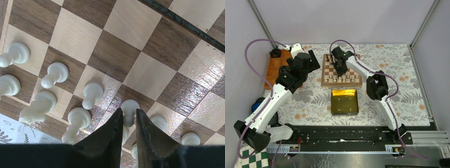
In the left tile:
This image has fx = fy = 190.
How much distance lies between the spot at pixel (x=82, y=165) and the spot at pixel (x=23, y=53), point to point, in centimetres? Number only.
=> 12.6
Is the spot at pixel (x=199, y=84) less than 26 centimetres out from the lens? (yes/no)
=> yes
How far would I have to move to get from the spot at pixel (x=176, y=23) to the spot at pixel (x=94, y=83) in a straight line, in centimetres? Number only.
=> 7.5
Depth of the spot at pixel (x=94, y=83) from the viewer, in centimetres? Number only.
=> 15.2
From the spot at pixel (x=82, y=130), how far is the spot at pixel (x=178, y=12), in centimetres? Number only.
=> 12.8
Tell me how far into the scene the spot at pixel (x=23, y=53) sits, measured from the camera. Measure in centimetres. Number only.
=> 14.6
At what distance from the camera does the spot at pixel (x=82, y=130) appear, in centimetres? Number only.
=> 17.8
